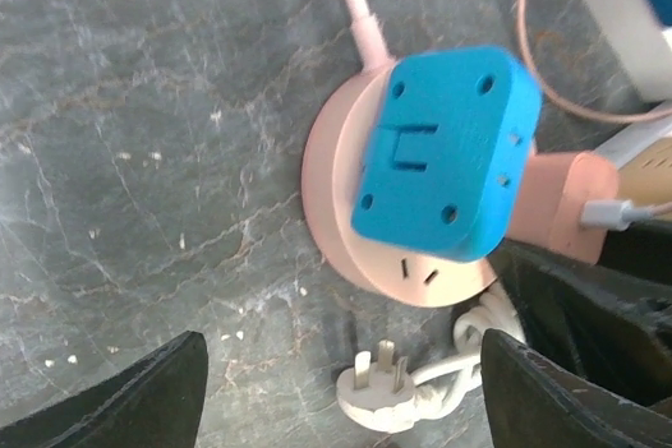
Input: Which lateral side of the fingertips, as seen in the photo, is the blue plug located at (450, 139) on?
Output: Right
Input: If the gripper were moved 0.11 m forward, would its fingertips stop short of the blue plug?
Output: No
